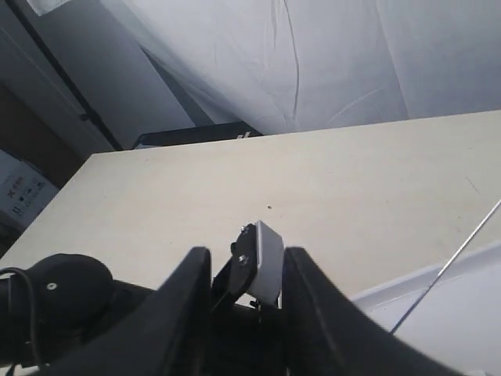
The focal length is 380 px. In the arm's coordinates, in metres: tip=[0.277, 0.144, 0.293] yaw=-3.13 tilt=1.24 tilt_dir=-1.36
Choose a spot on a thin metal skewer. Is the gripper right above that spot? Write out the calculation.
Thin metal skewer: at (496, 207)
Spot straight below the gripper: below the picture
Error right in the picture ≈ 0.150 m
Error up in the picture ≈ 0.236 m
Picture right, in the arm's axes = (cos(yaw), sin(yaw)) = (cos(-3.13), sin(-3.13)) = (-1.000, -0.012)
Picture up, in the arm's axes = (-sin(yaw), cos(yaw)) = (0.012, -1.000)
Move = error right · picture right + error up · picture up = 0.150 · (-1.000, -0.012) + 0.236 · (0.012, -1.000) = (-0.147, -0.238) m
Goal = tip + move = (0.277, 0.144) + (-0.147, -0.238) = (0.130, -0.094) m
Distance to move = √((-0.147)² + (-0.238)²) = 0.280 m
Lined up (within 0.02 m)? 0.280 ≥ 0.02, so no
